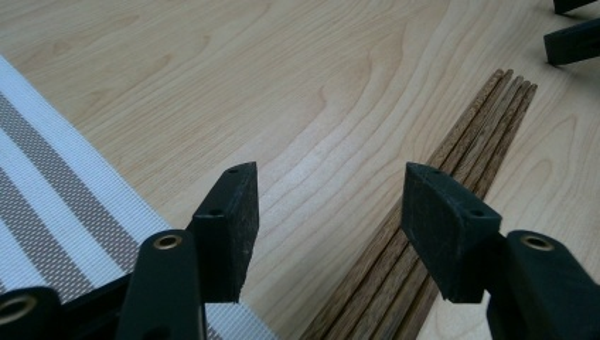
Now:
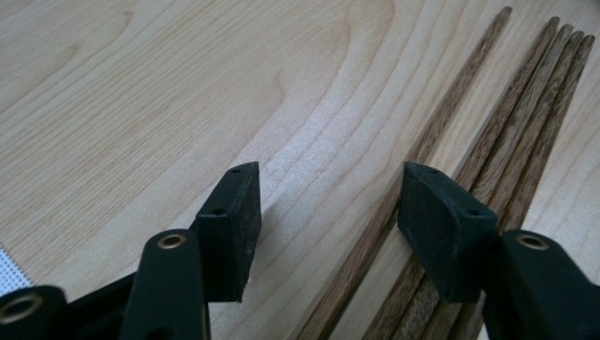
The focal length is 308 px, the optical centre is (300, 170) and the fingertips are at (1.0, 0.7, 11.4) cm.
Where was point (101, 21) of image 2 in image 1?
[186, 41]
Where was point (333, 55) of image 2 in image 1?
[359, 80]
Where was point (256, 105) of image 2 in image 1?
[307, 108]
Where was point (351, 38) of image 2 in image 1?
[372, 70]
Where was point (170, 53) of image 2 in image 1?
[240, 67]
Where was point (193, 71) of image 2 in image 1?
[258, 82]
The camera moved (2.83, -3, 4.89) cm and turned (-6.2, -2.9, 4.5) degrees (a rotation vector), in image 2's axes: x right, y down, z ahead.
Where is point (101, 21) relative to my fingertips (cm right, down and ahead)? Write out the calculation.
In image 1: (186, 41)
Lens distortion: small
Corrected for the turn = (186, 41) rotated by (6.2, 2.9, -4.5) degrees = (187, 12)
Shift in x = 187 - 101 = 86 px
Pixels from centre = 187 - 300 = -113 px
Depth = (focal length · move right - pixels from centre · move ahead) / shift = (308 · 2.83 - (-113) · 4.89) / 86 = (871.64 - (-552.57)) / 86 = 1424.21 / 86 = 16.6 cm
Right of the camera = (x - centre x) · depth / focal length = (101 - 300) · 16.6 / 308 = -10.7 cm
Down from the camera = (y - centre y) · depth / focal length = (21 - 170) · 16.6 / 308 = -8.0 cm
From the fingertips = (right, down, depth) - fingertips = (-10.7, -8.0, 16.6) - (1.0, 0.7, 11.4) = (-11.7, -8.7, 5.2) cm
Is that point where the fingertips would close? no
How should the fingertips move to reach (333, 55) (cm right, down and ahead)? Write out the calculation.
In image 1: (359, 80)
Lens distortion: small
Corrected for the turn = (359, 80) rotated by (6.2, 2.9, -4.5) degrees = (369, 36)
Shift in x = 369 - 333 = 36 px
Pixels from centre = 369 - 300 = 69 px
Depth = (focal length · move right - pixels from centre · move ahead) / shift = (308 · 2.83 - 69 · 4.89) / 36 = (871.64 - 337.41) / 36 = 534.23 / 36 = 14.8 cm
Right of the camera = (x - centre x) · depth / focal length = (333 - 300) · 14.8 / 308 = 1.6 cm
Down from the camera = (y - centre y) · depth / focal length = (55 - 170) · 14.8 / 308 = -5.5 cm
From the fingertips = (right, down, depth) - fingertips = (1.6, -5.5, 14.8) - (1.0, 0.7, 11.4) = (0.6, -6.2, 3.4) cm
Is that point where the fingertips would close? no
